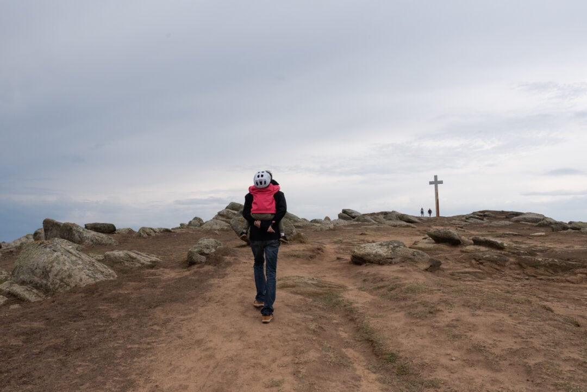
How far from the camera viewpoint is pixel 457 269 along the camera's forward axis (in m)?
13.6

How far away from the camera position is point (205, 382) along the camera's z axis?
18.2ft

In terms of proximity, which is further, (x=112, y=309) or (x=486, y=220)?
(x=486, y=220)

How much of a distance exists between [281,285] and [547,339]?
21.3 ft

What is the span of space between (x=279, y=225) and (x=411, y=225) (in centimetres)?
2783

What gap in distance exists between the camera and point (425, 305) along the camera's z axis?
27.9 feet

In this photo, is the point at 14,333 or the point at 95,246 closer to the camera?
the point at 14,333

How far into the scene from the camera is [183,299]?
9992mm

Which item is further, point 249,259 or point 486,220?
point 486,220

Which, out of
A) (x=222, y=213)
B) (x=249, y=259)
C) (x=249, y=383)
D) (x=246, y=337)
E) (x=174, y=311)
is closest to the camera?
(x=249, y=383)

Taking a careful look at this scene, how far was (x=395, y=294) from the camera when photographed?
973 centimetres

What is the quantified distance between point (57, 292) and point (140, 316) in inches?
143

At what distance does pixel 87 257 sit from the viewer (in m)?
12.8

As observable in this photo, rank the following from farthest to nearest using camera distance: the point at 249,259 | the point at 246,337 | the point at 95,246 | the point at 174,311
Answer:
the point at 95,246 > the point at 249,259 > the point at 174,311 > the point at 246,337

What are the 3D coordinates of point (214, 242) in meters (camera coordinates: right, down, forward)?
(-3.30, 1.97, 16.06)

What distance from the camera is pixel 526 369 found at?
550 cm

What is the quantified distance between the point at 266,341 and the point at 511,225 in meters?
34.9

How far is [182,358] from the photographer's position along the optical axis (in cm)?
641

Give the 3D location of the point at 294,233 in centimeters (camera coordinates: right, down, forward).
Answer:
(4, 189, 1920)

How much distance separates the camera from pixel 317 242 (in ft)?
65.8

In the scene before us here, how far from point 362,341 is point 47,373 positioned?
531 cm

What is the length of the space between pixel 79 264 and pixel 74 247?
11.6 feet

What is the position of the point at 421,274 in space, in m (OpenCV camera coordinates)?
(3.96, 2.42, 11.81)
